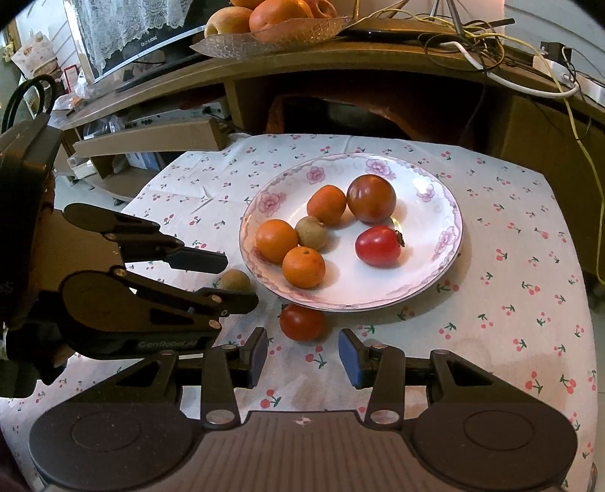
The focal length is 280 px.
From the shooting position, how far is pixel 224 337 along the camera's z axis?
206 mm

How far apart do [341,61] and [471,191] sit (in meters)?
0.216

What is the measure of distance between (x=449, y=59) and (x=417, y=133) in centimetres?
13.7

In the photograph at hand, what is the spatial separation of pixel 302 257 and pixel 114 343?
13.5cm

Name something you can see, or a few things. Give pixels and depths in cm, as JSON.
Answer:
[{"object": "red tomato", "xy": [303, 321], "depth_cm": 17.9}, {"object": "plate", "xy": [446, 211], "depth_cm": 20.9}]

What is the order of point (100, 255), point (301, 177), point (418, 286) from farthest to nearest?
point (301, 177), point (418, 286), point (100, 255)

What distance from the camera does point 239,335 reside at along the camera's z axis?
0.205 m

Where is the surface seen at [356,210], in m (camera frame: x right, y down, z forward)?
(0.043, -0.047, 0.231)

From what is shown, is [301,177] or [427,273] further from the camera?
[301,177]

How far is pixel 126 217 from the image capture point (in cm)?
17.8

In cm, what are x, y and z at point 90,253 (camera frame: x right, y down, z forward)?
(-11.7, -0.7, 12.0)

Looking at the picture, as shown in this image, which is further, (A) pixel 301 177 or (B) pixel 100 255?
(A) pixel 301 177

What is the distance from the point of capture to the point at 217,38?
0.260 meters

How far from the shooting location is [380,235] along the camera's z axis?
198 millimetres

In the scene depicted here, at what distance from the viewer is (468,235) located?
0.224 metres

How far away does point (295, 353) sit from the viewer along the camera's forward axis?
19.0 cm

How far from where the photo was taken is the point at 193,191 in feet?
1.121

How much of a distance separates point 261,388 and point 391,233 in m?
0.142
